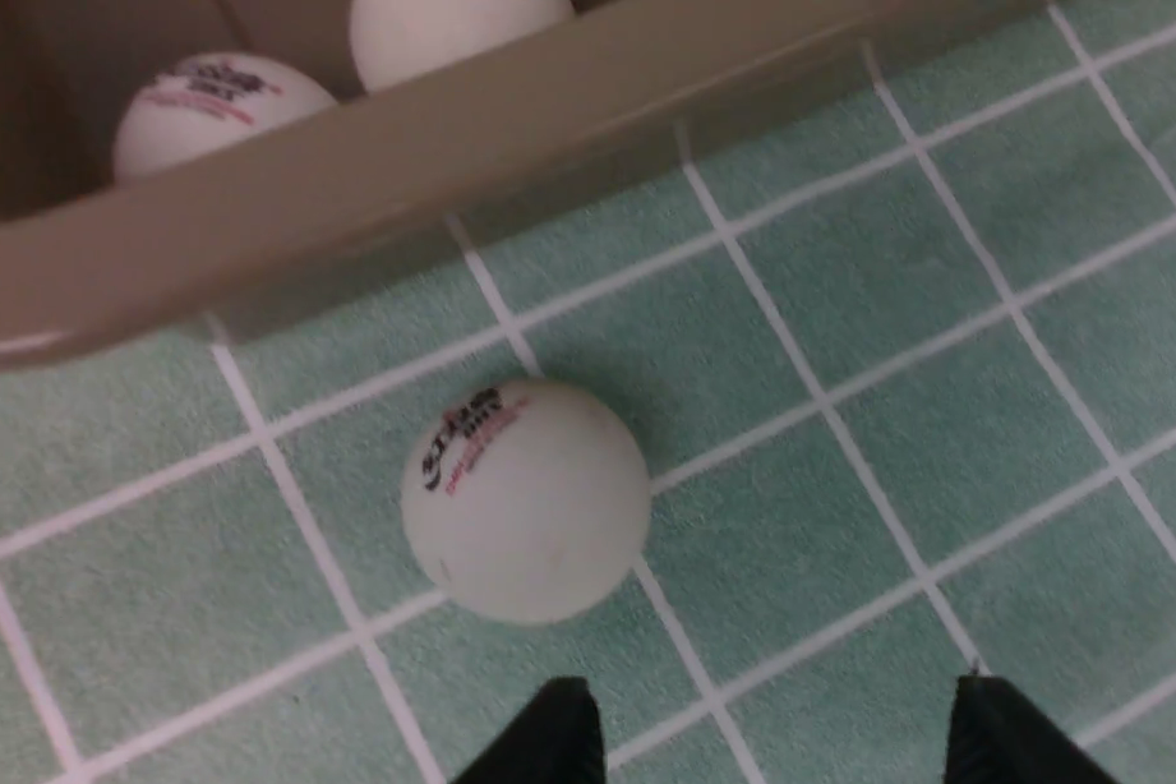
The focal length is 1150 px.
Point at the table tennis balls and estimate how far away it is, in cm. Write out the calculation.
Pixel: (525, 502)
Edge pixels: (417, 558), (638, 448)
Size in the image = √((638 − 417)² + (558 − 448)²) = 247 px
True size ≈ 4.0 cm
Depth = focal length × true size / size in the image = 1150 × 4.0 / 247 = 18.6 cm
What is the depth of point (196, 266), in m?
0.125
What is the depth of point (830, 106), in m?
0.250
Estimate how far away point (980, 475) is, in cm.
23.2
